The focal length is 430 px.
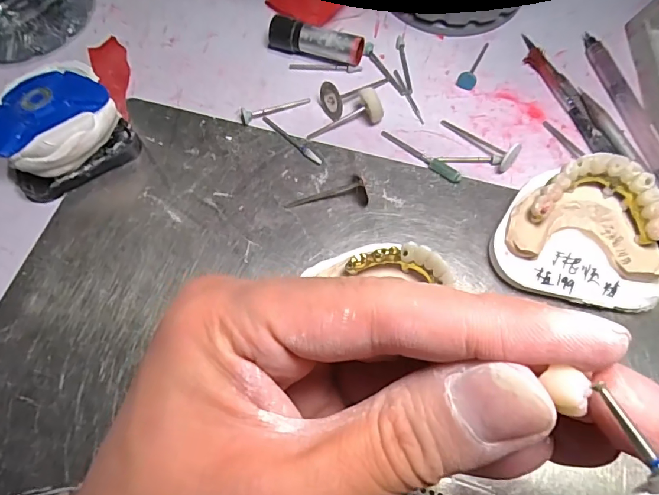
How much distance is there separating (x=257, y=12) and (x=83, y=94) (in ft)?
0.43

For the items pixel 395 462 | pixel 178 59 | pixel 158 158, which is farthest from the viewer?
pixel 178 59

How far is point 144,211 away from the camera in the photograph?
238 millimetres

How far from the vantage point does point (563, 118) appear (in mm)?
258

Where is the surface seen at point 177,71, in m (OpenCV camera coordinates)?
(-0.098, -0.114, 0.278)

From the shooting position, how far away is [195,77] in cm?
27.6

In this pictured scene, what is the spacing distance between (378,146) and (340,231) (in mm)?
59

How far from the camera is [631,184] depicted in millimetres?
202

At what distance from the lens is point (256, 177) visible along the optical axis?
0.25m

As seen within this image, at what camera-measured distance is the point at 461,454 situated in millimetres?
84

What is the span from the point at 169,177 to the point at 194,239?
0.04 meters

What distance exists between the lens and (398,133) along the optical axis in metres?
0.26

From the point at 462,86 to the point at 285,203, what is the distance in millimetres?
133

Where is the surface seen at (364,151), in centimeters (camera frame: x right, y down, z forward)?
(2.1, -5.6, 25.1)

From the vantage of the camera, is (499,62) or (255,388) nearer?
(255,388)

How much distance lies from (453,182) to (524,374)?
0.582 feet

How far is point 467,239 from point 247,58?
182mm

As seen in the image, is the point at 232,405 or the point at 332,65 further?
the point at 332,65

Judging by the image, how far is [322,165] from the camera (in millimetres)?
247

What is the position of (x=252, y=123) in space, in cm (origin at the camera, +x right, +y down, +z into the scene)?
(-4.7, -7.5, 26.0)

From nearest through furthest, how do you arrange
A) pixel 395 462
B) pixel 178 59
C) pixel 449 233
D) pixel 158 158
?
pixel 395 462, pixel 449 233, pixel 158 158, pixel 178 59

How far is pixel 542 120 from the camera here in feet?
0.85
